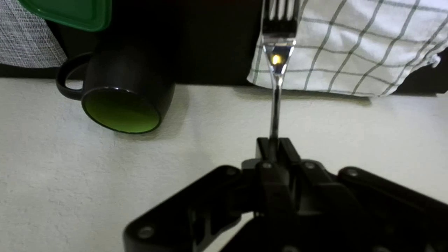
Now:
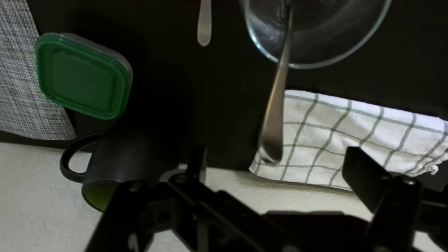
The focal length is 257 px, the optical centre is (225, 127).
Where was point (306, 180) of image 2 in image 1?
[305, 87]
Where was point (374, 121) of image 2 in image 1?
[375, 6]
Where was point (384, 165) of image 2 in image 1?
[384, 58]
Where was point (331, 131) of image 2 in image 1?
[330, 25]
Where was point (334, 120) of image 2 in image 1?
[332, 10]
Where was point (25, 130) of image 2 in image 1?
[16, 59]
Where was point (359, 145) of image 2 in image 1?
[359, 38]
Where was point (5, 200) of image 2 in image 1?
[13, 128]
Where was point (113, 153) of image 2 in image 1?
[106, 63]
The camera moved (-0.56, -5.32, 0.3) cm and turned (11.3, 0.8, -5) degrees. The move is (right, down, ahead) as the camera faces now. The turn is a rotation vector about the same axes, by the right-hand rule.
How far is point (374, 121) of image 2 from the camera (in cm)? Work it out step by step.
Same point in image 1: (375, 6)
Lens distortion: small
Without the rotation = (375, 6) rotated by (-11.3, -0.8, 5) degrees = (368, 76)
Shift in y = 76 − 121 = -45 px
Pixels from centre = 76 − 127 = -51 px
Depth = (focal length × move down − pixels from centre × move ahead) / shift = (257 × (-5.32) − (-51) × 0.3) / (-45) = (-1367.24 − (-15.3)) / (-45) = -1351.94 / (-45) = 30.0 cm
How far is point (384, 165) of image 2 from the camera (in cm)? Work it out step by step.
Same point in image 1: (384, 58)
Lens distortion: small
Without the rotation = (384, 58) rotated by (-11.3, -0.8, 5) degrees = (378, 124)
Shift in y = 124 − 165 = -41 px
Pixels from centre = 124 − 127 = -3 px
Depth = (focal length × move down − pixels from centre × move ahead) / shift = (257 × (-5.32) − (-3) × 0.3) / (-41) = (-1367.24 − (-0.9)) / (-41) = -1366.34 / (-41) = 33.3 cm
